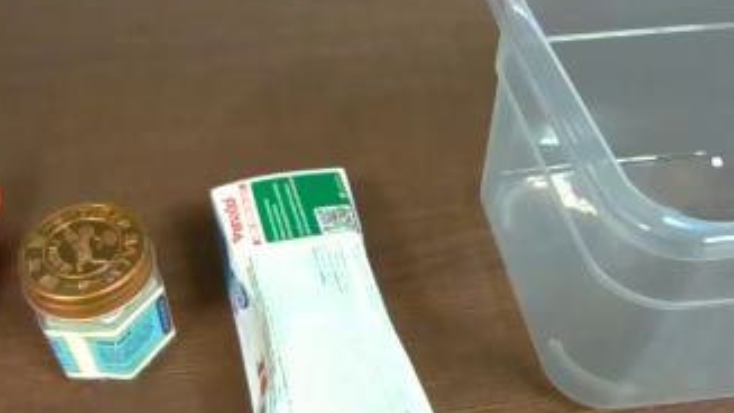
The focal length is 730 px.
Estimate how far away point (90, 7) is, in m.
0.406
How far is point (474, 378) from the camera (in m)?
0.252
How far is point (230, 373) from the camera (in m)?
0.253
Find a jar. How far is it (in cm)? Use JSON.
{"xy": [93, 286], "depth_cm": 21.5}
